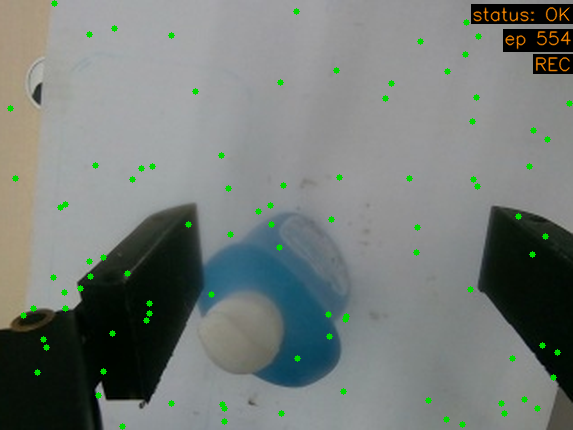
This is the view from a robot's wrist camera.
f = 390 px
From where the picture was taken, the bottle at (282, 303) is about 17 cm away.
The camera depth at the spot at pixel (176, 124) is 35 cm.
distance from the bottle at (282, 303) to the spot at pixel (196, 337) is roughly 23 cm
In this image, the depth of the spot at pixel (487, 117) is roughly 30 cm.
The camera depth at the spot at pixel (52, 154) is 38 cm.
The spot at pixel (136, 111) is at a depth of 36 cm.
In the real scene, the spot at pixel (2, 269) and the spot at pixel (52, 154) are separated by 15 cm, point to point.
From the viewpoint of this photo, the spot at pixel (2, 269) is 42 cm away.
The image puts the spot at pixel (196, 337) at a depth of 37 cm.
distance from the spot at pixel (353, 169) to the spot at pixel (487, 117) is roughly 11 cm
